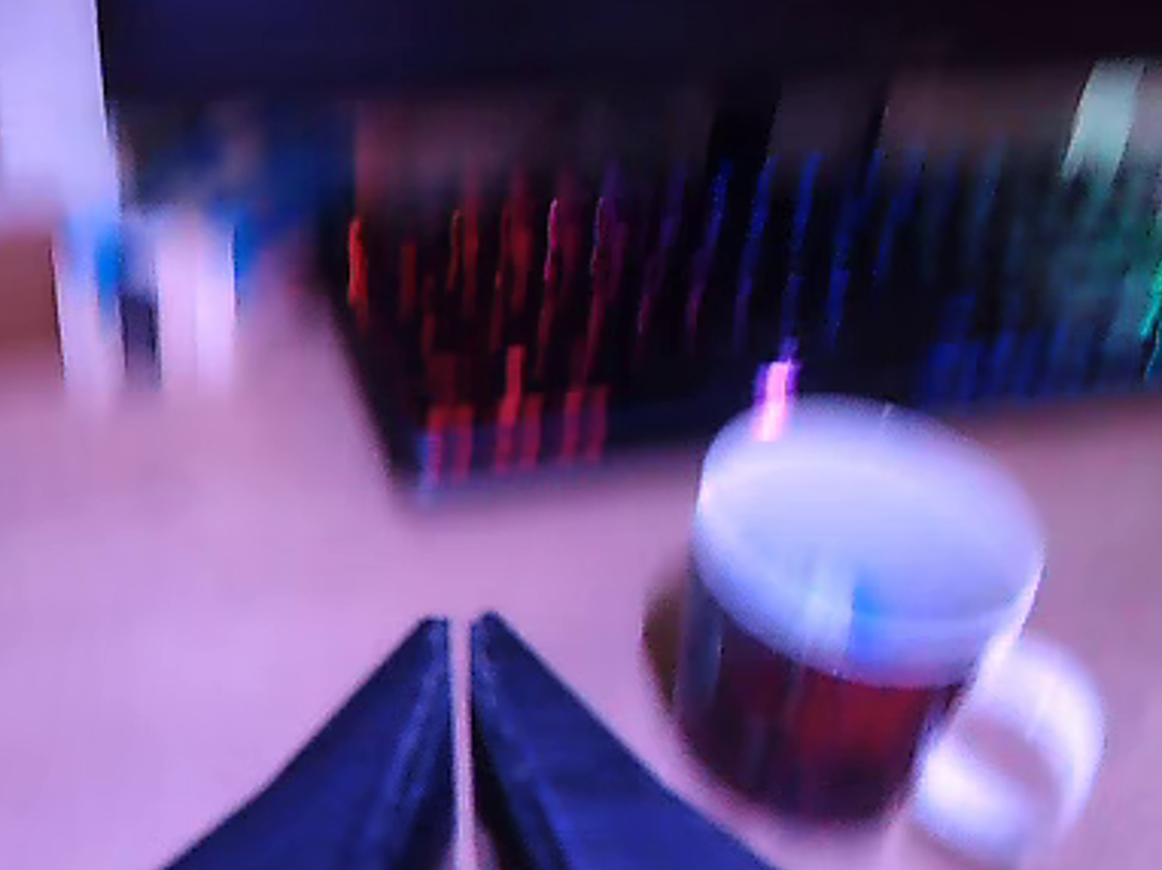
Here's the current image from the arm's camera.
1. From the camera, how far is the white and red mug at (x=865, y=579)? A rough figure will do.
The white and red mug at (x=865, y=579) has a depth from the camera of 395 mm.
